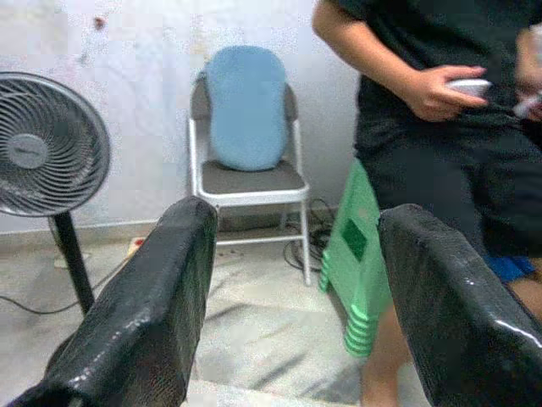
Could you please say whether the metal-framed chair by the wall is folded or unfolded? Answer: Unfolded and upright
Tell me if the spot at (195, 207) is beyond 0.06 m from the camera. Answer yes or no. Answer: yes
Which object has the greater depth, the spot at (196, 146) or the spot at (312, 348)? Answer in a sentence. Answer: I'd go with the spot at (196, 146).
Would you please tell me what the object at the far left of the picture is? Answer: It is a black electric fan on a stand.
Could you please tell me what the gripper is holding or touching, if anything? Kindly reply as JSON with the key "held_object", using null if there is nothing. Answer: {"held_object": null}
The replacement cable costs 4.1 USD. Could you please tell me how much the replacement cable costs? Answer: 4.1 USD
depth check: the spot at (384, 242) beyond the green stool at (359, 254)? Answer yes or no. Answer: no
